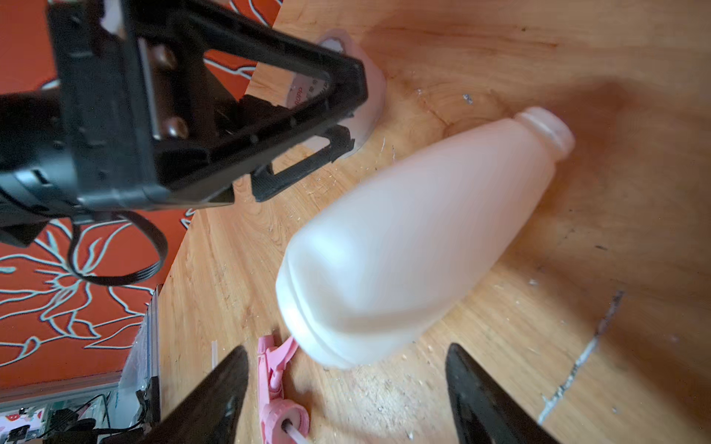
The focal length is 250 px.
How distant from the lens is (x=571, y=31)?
131 millimetres

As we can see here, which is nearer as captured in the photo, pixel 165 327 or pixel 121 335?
pixel 165 327

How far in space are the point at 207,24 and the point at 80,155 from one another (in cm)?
5.8

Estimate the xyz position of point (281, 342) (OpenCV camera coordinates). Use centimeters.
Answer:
(-6.5, 11.5, 24.3)

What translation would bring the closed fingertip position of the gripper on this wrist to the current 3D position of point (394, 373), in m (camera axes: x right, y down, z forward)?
(0.029, 0.043, 0.064)

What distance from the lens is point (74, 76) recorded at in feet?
0.27

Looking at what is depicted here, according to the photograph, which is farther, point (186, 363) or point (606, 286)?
point (186, 363)

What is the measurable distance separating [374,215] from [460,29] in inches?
6.50

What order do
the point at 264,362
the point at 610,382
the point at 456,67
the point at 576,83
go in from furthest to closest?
1. the point at 264,362
2. the point at 456,67
3. the point at 576,83
4. the point at 610,382

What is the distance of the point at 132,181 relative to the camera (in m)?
0.08

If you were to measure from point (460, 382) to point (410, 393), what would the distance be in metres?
0.08

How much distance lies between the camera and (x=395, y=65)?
0.21 metres

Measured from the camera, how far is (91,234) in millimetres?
491

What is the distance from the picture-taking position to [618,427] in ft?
0.31

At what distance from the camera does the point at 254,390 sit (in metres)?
0.26

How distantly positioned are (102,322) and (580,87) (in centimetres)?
88.8

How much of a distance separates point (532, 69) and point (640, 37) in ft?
0.13

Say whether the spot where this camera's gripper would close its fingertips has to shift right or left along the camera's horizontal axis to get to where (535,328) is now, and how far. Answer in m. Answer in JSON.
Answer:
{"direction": "right", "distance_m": 0.088}

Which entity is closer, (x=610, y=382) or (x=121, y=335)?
(x=610, y=382)

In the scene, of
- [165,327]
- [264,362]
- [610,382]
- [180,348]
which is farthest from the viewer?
[165,327]

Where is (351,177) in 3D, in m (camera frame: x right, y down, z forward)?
(0.003, -0.033, 0.224)

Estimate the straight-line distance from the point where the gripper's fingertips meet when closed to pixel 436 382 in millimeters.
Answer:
77

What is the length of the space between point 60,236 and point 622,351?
74.7 cm

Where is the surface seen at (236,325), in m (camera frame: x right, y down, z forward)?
(-0.138, 0.126, 0.308)

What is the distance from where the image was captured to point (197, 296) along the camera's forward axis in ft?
1.38

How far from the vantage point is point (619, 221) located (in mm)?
105

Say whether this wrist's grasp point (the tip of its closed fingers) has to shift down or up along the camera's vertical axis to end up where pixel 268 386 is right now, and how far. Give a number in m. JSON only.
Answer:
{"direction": "down", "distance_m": 0.086}
